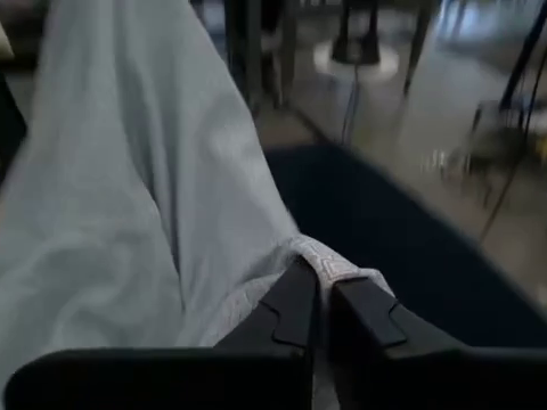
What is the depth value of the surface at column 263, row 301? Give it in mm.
About 75 mm from the camera.
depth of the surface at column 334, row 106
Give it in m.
About 2.541 m from the camera.
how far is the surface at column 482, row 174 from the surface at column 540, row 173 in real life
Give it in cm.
Best guess: 42.3 cm.
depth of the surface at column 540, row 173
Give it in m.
Maybe 2.251 m.
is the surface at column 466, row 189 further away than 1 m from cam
yes
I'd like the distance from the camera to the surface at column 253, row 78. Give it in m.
Close to 2.381 m.
